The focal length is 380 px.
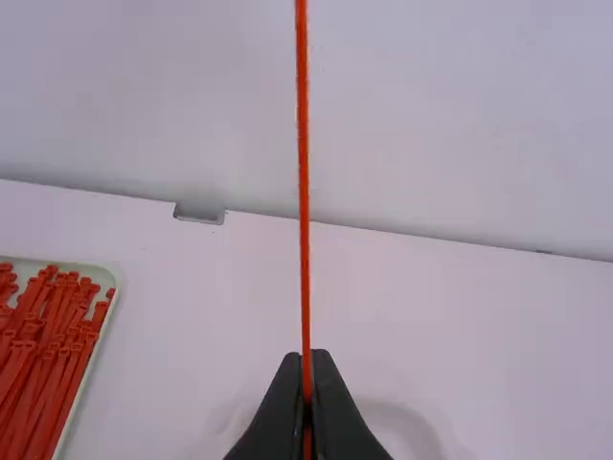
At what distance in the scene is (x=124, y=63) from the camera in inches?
15.60

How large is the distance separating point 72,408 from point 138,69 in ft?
1.096

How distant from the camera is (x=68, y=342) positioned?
0.332 meters

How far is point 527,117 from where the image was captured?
18.41 inches

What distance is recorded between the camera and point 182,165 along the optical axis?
0.486m

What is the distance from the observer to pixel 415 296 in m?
0.481

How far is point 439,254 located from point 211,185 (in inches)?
13.40

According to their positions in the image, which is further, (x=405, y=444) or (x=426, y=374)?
(x=426, y=374)

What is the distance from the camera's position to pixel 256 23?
1.240 feet

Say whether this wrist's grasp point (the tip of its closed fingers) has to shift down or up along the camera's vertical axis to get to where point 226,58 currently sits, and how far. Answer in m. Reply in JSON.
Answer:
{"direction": "up", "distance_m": 0.222}

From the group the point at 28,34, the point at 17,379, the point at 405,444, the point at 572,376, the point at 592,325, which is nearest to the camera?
the point at 17,379

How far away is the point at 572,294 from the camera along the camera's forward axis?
1.832 ft

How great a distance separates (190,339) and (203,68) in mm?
286

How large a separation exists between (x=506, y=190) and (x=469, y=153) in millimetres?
96

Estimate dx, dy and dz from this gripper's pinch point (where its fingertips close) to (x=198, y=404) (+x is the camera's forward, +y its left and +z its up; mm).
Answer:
(236, 97, -116)

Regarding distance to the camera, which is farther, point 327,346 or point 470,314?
point 470,314

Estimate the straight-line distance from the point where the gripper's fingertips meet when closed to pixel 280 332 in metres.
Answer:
0.316

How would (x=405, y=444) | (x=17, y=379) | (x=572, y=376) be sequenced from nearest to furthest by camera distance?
1. (x=17, y=379)
2. (x=405, y=444)
3. (x=572, y=376)

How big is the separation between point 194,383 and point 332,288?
0.192 meters

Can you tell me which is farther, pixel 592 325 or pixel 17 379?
pixel 592 325

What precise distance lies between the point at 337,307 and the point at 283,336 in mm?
78

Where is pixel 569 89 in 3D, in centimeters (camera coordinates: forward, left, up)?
(44.6, -31.4, 17.4)

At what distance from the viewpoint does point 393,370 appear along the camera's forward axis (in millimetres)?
399

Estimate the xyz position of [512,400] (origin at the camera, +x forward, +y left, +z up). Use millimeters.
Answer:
(406, -224, -181)

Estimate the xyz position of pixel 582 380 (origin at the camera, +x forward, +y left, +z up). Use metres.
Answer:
(0.447, -0.331, -0.176)

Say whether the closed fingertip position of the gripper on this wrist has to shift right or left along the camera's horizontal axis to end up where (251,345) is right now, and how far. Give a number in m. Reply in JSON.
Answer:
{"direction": "left", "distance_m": 0.058}

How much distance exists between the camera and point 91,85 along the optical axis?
16.15 inches
